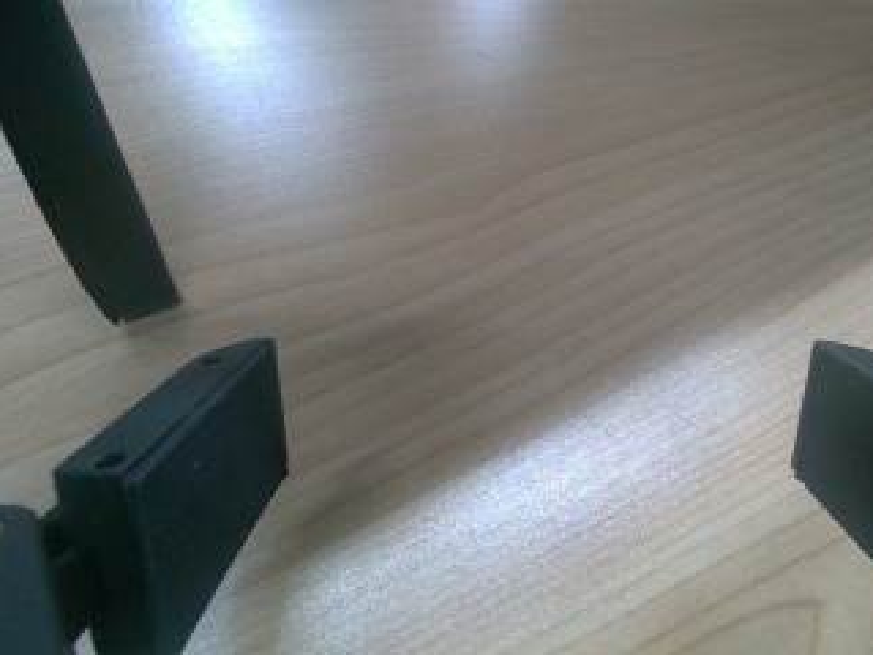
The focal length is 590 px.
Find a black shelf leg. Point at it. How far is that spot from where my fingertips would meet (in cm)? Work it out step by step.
Where the fingertips would meet: pixel (538, 367), depth ≈ 11.4 cm
Black shelf leg: pixel (69, 151), depth ≈ 9.3 cm
Forward = object depth - fingertip depth = 9.3 - 11.4 = -2.1 cm
Right of the fingertips ≈ -7.6 cm
Down from the fingertips ≈ -3.5 cm
Distance = sqrt(forward^2 + right^2 + down^2) = sqrt((-2.1)^2 + (-7.6)^2 + (-3.5)^2) = 8.6 cm
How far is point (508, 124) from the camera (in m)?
0.196
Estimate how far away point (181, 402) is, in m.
0.072
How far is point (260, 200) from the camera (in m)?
0.159
